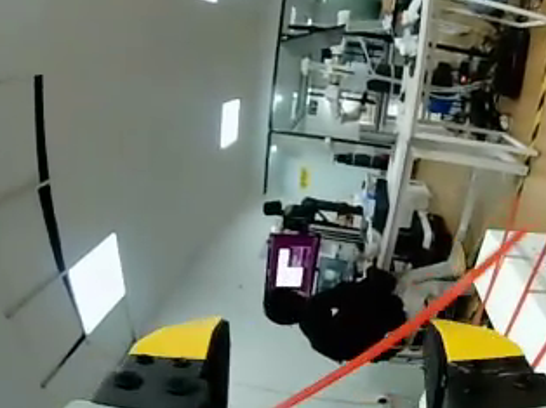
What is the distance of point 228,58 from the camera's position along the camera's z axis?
4148 mm

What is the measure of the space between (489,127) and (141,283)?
3133 millimetres

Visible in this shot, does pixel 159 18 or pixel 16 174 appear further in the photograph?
pixel 159 18

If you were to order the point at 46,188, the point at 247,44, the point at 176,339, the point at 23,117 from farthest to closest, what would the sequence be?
1. the point at 247,44
2. the point at 46,188
3. the point at 23,117
4. the point at 176,339

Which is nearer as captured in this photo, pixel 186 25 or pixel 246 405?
pixel 246 405

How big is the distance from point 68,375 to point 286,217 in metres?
2.371

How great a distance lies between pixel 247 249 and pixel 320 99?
2.653 m

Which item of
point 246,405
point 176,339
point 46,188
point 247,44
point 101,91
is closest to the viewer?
point 176,339

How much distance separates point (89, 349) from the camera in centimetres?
240.3

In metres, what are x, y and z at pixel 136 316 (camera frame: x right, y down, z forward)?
(-1.276, 1.049, 3.120)

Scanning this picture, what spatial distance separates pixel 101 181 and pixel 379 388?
2.683 m

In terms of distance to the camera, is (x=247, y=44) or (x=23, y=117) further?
(x=247, y=44)

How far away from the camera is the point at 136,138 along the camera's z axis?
2.736 m

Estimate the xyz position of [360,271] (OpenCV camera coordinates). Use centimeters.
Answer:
(58.3, 46.7, 241.1)

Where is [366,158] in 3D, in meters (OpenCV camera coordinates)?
(1.338, -0.647, 5.148)

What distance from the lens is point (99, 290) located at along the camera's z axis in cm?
251.0

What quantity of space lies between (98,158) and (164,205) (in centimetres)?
118.3

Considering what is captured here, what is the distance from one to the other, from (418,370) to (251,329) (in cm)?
160.2

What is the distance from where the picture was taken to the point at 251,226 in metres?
5.423

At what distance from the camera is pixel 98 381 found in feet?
8.161

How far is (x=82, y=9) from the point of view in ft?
5.699

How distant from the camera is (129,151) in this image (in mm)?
2678

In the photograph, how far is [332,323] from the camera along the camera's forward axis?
171.9cm
